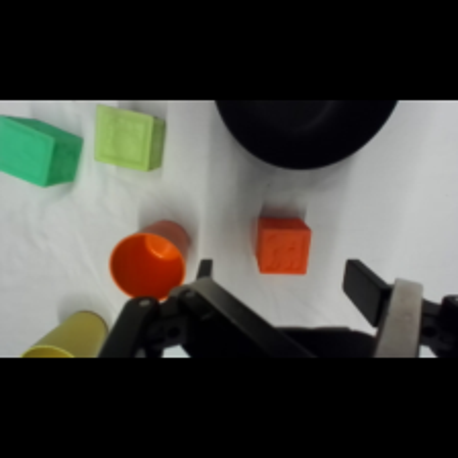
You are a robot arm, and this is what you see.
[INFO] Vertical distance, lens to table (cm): 30.8
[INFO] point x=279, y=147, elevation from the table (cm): 2.7
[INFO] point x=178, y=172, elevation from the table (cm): 0.0
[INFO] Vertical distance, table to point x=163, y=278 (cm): 3.9
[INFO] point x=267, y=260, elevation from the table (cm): 5.3
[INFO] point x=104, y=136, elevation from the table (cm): 4.8
